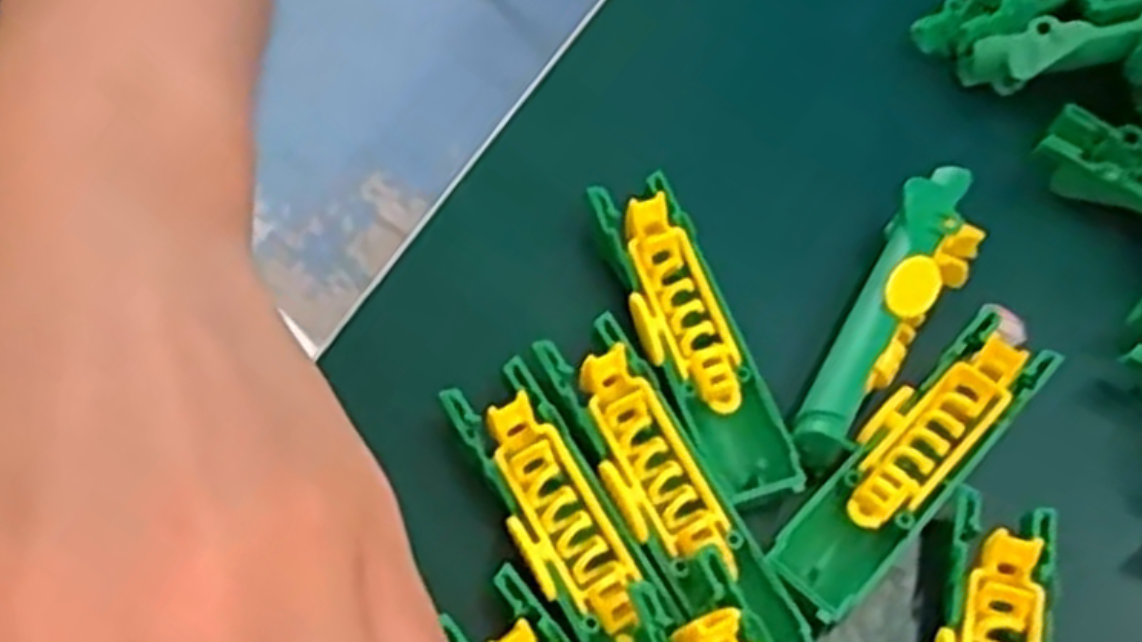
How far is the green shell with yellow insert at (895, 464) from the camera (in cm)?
21.7
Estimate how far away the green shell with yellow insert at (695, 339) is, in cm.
23.0
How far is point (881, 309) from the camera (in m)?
0.227
